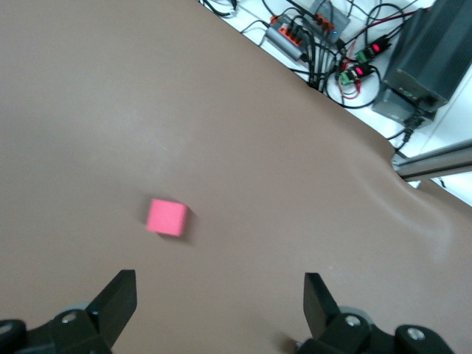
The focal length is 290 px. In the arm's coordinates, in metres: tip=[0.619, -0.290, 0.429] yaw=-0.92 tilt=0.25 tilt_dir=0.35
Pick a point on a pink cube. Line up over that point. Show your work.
Pink cube: at (166, 219)
Going straight down, the gripper lands at: (218, 242)
Error right in the image ≈ -0.097 m
Error up in the image ≈ 0.048 m
Image right, in the arm's axes = (cos(yaw), sin(yaw)) = (cos(-0.92), sin(-0.92)) = (0.606, -0.796)
Image up, in the arm's axes = (-sin(yaw), cos(yaw)) = (0.796, 0.606)
Move = error right · image right + error up · image up = -0.097 · (0.606, -0.796) + 0.048 · (0.796, 0.606) = (-0.021, 0.106) m
Target = tip + move = (0.619, -0.290) + (-0.021, 0.106) = (0.598, -0.184) m
Length of the move = √((-0.021)² + 0.106²) = 0.108 m
Lined up already (within 0.02 m)? 0.108 ≥ 0.02, so no
